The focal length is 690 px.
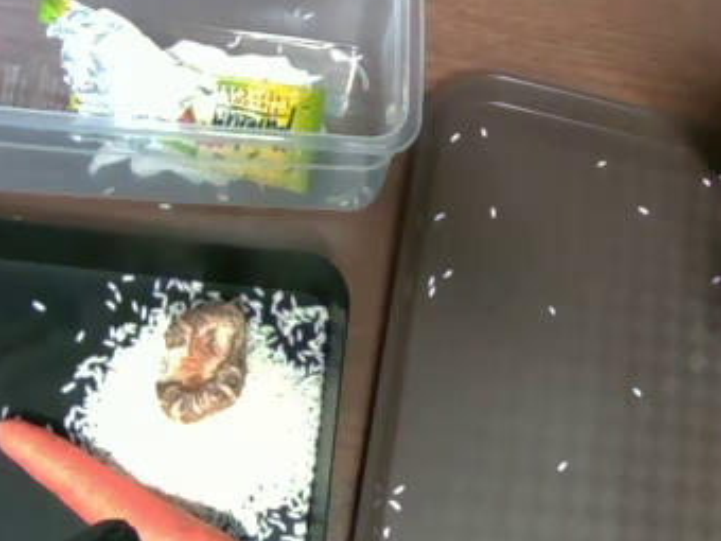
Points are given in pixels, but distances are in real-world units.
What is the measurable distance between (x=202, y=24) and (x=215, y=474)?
26.4cm

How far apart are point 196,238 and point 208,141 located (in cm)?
8.3

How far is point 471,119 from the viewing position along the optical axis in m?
0.436

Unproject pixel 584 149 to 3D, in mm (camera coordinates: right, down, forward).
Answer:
(145, -79, 436)

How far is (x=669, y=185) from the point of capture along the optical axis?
432 mm

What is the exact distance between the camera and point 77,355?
1.226 ft

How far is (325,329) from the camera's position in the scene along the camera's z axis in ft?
1.271

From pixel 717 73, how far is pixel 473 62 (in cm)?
18.1

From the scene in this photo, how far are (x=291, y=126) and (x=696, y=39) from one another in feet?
1.002

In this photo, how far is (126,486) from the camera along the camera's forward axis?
0.339 m

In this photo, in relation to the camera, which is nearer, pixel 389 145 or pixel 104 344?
pixel 389 145

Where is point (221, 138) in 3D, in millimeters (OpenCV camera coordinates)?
(-61, -59, 330)

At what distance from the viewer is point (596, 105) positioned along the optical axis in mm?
447

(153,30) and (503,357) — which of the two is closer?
(503,357)

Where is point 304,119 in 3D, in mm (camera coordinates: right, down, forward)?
(-29, -81, 390)

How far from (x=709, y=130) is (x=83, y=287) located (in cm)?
40.1

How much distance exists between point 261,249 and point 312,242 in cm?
3.0

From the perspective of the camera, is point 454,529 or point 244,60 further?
point 244,60

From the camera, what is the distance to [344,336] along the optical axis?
15.26 inches

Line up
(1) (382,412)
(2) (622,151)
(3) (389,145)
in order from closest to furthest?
1. (3) (389,145)
2. (1) (382,412)
3. (2) (622,151)

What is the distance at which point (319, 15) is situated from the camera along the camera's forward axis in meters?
0.427

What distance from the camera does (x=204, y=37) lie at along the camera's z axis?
44.0 centimetres

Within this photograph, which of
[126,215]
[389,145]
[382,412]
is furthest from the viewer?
[126,215]
